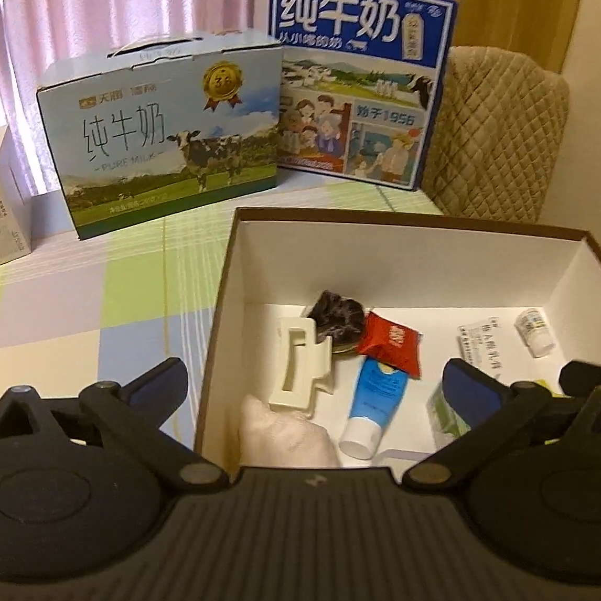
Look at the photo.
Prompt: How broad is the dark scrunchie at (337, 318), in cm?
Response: Just about 4.9 centimeters.

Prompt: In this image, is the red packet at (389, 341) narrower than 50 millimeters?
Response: Yep.

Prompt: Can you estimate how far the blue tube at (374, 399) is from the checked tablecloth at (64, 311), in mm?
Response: Best guess: 321 millimeters.

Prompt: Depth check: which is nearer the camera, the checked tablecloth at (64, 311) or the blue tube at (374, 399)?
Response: That would be the blue tube.

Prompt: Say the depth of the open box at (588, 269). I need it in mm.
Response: The open box at (588, 269) sits about 323 millimeters away.

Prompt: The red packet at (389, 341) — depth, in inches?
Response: 12.7 inches.

